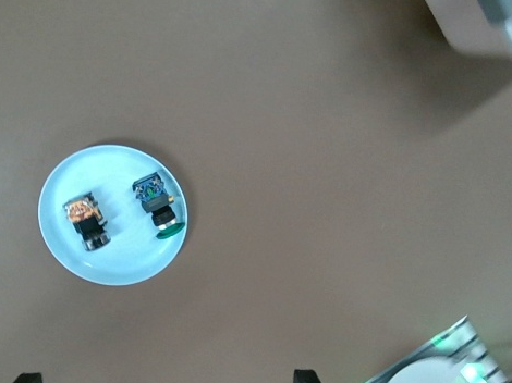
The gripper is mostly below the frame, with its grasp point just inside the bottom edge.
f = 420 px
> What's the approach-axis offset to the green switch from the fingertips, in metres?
0.355 m
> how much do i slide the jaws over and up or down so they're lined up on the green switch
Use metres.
left by 0.040 m and up by 0.053 m
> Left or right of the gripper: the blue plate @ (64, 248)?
left
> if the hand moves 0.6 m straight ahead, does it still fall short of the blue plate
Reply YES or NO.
NO
